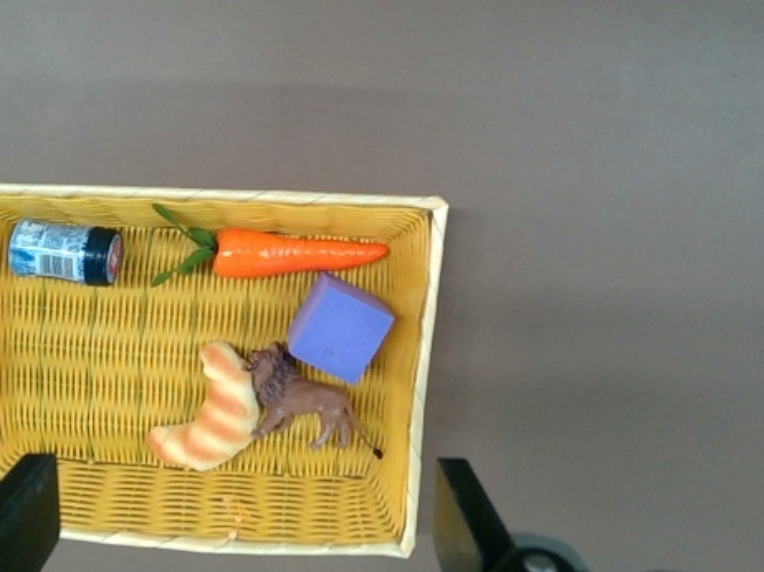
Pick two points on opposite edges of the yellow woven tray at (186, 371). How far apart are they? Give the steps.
True size ≈ 28.7 cm
Edge pixels: (181, 546), (192, 191)
Apparent size = √((192 − 181)² + (546 − 191)²) = 355 px
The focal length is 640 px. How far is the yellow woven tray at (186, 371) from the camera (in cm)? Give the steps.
Distance = focal length × true size ÷ apparent size = 640 × 28.7 ÷ 355 = 51.7 cm
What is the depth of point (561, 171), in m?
0.534
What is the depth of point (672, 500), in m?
0.565
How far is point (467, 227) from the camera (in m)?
0.541
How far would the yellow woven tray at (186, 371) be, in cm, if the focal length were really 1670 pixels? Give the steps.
Distance = focal length × true size ÷ apparent size = 1670 × 28.7 ÷ 355 = 135.0 cm
